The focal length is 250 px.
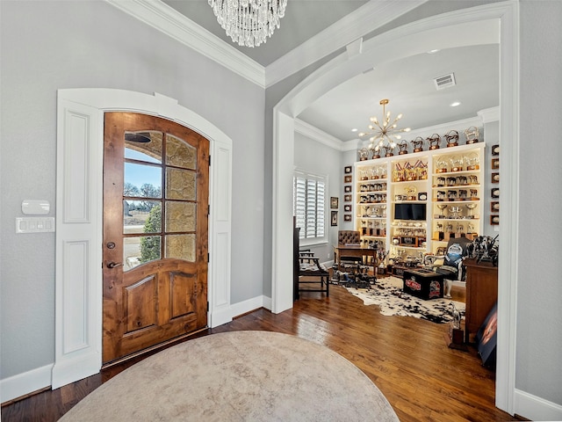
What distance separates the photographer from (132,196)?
91.0 inches

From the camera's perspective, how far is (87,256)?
2.03 m

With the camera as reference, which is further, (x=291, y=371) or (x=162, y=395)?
(x=291, y=371)

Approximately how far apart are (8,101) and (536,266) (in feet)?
12.4

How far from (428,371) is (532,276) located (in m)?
1.14

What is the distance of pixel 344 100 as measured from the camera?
4.39 m

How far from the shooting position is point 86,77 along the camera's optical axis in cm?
205

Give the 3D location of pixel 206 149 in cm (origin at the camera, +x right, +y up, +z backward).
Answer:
(-87, 72, -288)

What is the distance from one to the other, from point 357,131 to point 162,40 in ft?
15.2

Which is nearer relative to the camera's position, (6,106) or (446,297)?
(6,106)

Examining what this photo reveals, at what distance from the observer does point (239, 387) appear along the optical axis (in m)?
0.89

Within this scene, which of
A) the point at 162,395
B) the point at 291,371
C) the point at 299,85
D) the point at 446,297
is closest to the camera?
the point at 162,395

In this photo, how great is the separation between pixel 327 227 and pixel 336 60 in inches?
172

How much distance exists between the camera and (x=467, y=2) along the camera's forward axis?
1.92 meters

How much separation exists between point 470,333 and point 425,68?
3.35 metres

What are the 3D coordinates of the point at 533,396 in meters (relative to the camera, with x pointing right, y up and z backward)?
(1.67, -1.23, -1.64)

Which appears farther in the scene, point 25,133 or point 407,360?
point 407,360

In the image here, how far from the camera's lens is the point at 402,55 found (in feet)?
8.15

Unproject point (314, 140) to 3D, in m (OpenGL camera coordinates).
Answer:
(0.83, 1.73, -6.04)

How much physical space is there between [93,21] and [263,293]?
11.2 ft

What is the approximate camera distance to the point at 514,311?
1.70 metres

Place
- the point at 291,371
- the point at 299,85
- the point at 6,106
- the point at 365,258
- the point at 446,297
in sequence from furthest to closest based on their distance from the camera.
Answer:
the point at 365,258, the point at 446,297, the point at 299,85, the point at 6,106, the point at 291,371

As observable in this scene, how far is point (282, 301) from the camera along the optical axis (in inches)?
134
